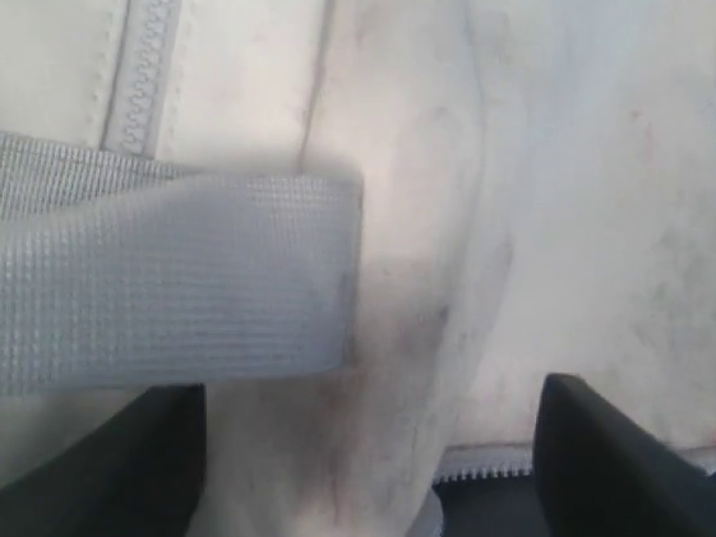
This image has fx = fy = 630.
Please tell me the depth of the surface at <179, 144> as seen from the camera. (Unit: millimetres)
128
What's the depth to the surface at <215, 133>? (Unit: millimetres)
131
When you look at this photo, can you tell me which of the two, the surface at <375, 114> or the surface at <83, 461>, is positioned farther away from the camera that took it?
surface at <375, 114>
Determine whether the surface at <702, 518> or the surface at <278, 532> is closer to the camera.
surface at <702, 518>
